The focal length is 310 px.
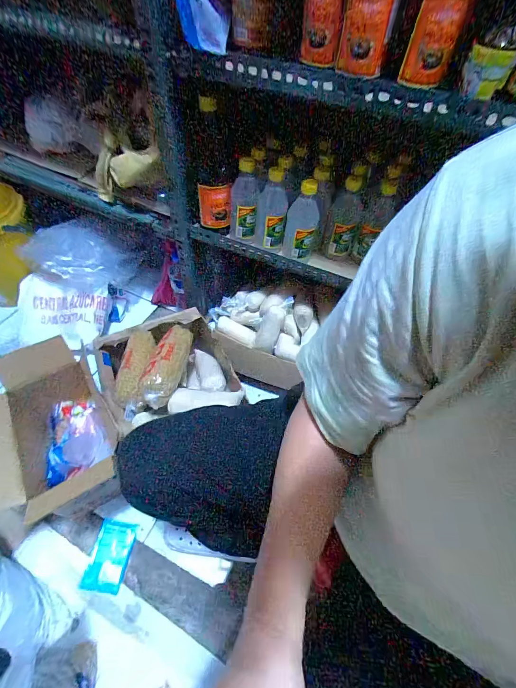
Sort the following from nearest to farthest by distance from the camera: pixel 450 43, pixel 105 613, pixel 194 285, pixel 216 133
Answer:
pixel 450 43 < pixel 216 133 < pixel 105 613 < pixel 194 285

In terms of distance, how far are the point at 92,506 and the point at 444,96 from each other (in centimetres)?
98.2

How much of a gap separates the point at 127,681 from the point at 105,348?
65.9 cm

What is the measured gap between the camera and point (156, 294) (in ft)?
3.65

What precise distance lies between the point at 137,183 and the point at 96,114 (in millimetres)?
141

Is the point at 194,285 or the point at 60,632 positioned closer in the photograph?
the point at 60,632

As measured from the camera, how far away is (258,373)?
0.86m

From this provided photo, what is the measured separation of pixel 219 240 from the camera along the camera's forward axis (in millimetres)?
721

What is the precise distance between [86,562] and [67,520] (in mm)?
101

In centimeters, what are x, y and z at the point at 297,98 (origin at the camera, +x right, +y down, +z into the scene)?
(5.7, -35.8, 45.2)

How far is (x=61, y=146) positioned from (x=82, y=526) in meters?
0.91

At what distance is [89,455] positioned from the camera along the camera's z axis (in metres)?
0.62

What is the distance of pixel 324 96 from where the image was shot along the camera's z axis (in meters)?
0.43

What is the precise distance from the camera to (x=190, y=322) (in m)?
0.82

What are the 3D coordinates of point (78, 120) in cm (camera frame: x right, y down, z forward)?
(-38.9, -48.4, 67.2)

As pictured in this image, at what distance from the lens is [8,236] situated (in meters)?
0.91

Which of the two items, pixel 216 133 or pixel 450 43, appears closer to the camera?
pixel 450 43

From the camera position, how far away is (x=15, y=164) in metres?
0.87

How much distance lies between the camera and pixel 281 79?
0.41 meters

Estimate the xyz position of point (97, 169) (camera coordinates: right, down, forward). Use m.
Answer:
(-0.401, -0.436, 0.774)

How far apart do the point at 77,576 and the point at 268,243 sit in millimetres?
817

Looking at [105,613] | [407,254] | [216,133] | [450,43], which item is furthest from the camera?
[105,613]

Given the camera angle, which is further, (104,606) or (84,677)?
(104,606)
